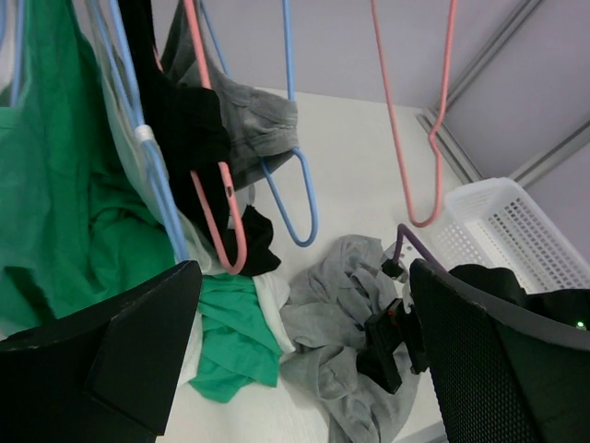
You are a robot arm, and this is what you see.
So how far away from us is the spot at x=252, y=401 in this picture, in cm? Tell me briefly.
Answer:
The camera sees the spot at x=252, y=401 at a depth of 43.3 cm.
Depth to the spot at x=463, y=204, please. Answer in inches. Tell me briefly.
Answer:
From the viewpoint of this photo, the spot at x=463, y=204 is 27.7 in away.
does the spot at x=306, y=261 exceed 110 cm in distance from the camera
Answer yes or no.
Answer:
no
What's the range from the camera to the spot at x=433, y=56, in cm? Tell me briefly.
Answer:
The spot at x=433, y=56 lies at roughly 86.8 cm from the camera.
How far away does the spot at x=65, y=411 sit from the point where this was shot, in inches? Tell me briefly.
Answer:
The camera is separated from the spot at x=65, y=411 by 2.7 in.
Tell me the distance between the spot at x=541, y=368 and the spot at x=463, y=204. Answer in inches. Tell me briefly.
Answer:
The straight-line distance between the spot at x=541, y=368 and the spot at x=463, y=204 is 27.5 in.
